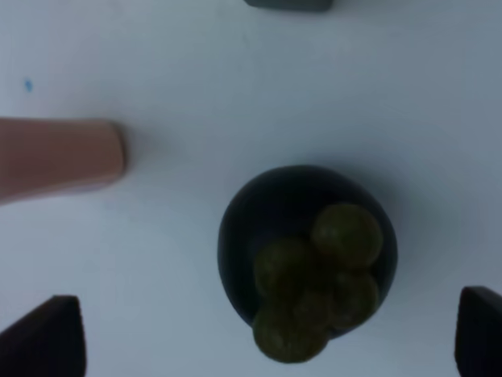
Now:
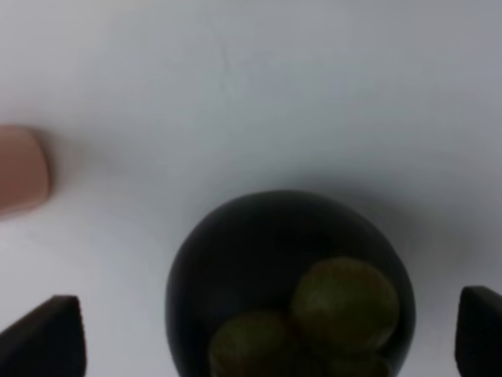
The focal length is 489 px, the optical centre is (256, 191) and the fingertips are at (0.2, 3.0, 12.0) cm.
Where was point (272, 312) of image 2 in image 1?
[297, 239]
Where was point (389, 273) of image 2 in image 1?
[378, 218]
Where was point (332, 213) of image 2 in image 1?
[334, 178]
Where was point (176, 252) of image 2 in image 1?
[225, 209]
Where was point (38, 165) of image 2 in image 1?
[118, 148]
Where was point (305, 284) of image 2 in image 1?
[320, 219]
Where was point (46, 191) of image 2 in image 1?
[121, 169]
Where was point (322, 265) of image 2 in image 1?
[331, 207]
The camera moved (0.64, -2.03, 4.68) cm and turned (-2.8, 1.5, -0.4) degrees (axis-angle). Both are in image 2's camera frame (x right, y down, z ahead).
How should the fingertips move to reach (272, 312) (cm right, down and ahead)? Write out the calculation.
Same point in image 1: (297, 239)
Lens distortion: small
Corrected for the turn = (297, 239) rotated by (2.8, -1.5, 0.4) degrees = (284, 215)
Disparity in y = 215 - 312 = -97 px
Pixels from centre = 215 - 191 = 24 px
Depth = (focal length × move down - pixels from centre × move ahead) / disparity = (489 × (-2.03) - 24 × 4.68) / (-97) = (-992.67 - 112.32) / (-97) = -1104.99 / (-97) = 11.4 cm
Right of the camera = (x - centre x) × depth / focal length = (272 - 256) × 11.4 / 489 = 0.4 cm
Down from the camera = (y - centre y) × depth / focal length = (312 - 191) × 11.4 / 489 = 2.8 cm
From the fingertips = (right, down, depth) - fingertips = (0.4, 2.8, 11.4) - (0.2, 3.0, 12.0) = (0.2, -0.2, -0.6) cm
If I closed now, would that point be between the fingertips? yes
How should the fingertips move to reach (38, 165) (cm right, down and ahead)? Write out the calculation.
Same point in image 1: (118, 148)
Lens distortion: small
Corrected for the turn = (118, 148) rotated by (2.8, -1.5, 0.4) degrees = (104, 122)
Disparity in x = 104 - 38 = 66 px
Pixels from centre = 104 - 256 = -152 px
Depth = (focal length × move right - pixels from centre × move ahead) / disparity = (489 × 0.64 - (-152) × 4.68) / 66 = (312.96 - (-711.36)) / 66 = 1024.32 / 66 = 15.5 cm
Right of the camera = (x - centre x) × depth / focal length = (38 - 256) × 15.5 / 489 = -6.9 cm
Down from the camera = (y - centre y) × depth / focal length = (165 - 191) × 15.5 / 489 = -0.8 cm
From the fingertips = (right, down, depth) - fingertips = (-6.9, -0.8, 15.5) - (0.2, 3.0, 12.0) = (-7.1, -3.8, 3.5) cm
If I closed now, would that point be between the fingertips? no
